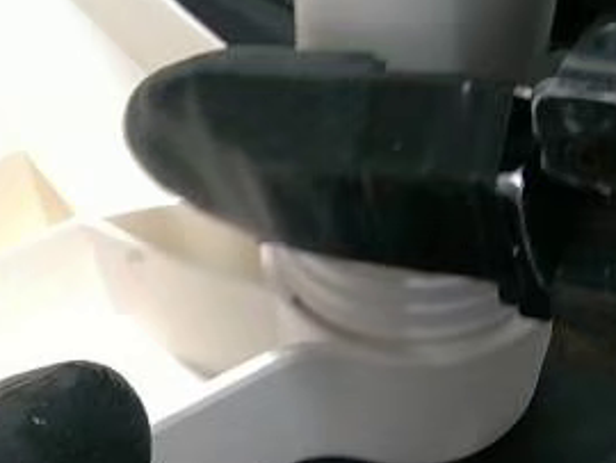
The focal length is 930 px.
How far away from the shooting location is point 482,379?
0.138 m

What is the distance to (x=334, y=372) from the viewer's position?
135 millimetres

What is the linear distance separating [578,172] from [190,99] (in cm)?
4.5

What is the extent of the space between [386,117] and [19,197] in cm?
8.6

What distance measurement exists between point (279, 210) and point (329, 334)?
31 mm

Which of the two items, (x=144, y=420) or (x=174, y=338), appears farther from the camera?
(x=174, y=338)

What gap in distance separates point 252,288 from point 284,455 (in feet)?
0.092

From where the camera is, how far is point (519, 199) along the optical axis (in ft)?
0.292

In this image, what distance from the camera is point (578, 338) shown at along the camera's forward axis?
0.308ft

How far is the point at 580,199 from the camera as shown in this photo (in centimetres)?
9.4

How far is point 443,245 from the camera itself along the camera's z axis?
0.319 feet

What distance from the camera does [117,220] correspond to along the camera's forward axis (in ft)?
0.473

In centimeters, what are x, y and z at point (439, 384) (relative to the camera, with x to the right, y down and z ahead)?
(2.0, 2.3, 13.6)

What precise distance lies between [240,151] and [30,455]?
0.045 meters

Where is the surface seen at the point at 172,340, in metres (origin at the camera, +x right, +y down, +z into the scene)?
(-0.023, 0.019, 0.161)

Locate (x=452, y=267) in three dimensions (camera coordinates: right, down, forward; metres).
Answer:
(0.015, 0.004, 0.099)

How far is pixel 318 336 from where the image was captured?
0.132 metres

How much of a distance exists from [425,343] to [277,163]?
0.040m

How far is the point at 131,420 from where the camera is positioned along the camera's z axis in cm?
9.7
